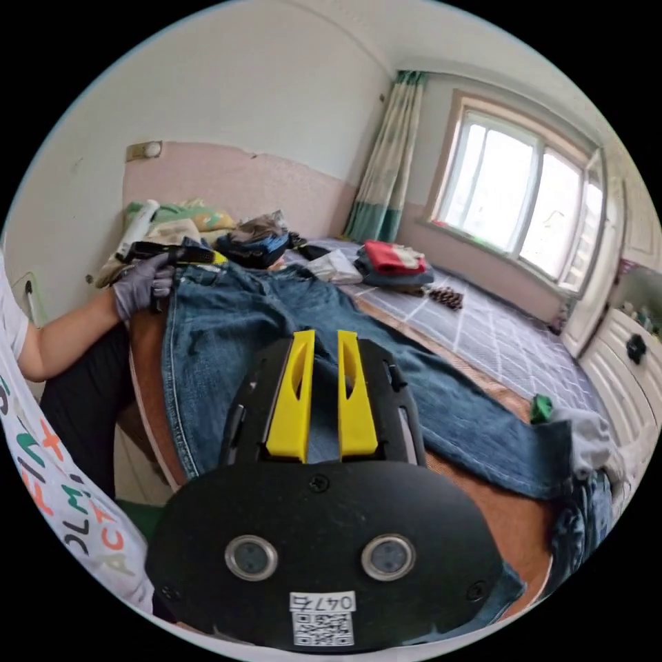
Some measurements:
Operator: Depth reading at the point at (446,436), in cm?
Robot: 42.8 centimeters
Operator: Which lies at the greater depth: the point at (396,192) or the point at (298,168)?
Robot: the point at (396,192)
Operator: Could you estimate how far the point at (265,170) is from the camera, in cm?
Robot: 134.3 centimeters
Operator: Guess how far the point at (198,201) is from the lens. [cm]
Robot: 104.9 centimeters
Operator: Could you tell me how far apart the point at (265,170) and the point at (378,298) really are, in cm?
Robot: 162.8 centimeters
